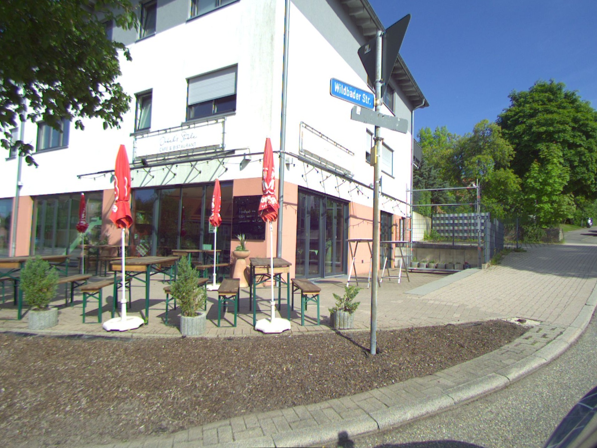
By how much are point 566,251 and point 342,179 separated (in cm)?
965

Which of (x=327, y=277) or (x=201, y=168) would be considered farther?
(x=327, y=277)

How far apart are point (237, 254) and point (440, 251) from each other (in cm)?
1109

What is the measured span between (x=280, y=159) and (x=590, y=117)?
87.1ft

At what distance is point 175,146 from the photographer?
401 inches

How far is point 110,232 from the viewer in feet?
38.0

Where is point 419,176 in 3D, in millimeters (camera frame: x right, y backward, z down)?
(7684, -23653, -2887)

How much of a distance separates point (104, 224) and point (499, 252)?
13.2 metres

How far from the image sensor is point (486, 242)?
36.3 ft

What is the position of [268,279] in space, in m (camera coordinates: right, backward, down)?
(-0.70, -8.45, 1.21)

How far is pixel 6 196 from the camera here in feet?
50.7

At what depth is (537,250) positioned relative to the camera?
48.7 ft

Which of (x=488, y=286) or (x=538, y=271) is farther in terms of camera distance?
(x=538, y=271)

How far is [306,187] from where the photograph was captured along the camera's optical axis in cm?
1014

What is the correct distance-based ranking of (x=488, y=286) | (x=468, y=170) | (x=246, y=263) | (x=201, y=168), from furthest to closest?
(x=468, y=170) > (x=201, y=168) > (x=246, y=263) > (x=488, y=286)

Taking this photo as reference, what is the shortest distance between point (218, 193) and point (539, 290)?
6757 mm

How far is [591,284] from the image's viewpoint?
8077 millimetres

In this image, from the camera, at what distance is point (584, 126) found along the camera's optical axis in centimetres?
2532

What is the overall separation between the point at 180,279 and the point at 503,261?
9.98 metres

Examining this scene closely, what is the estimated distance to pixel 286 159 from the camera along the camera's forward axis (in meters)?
9.12

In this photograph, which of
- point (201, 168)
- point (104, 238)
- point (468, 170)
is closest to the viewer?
point (201, 168)

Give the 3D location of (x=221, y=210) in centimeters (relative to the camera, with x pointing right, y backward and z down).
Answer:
(-165, -784, -29)

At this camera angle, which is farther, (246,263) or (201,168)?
(201,168)
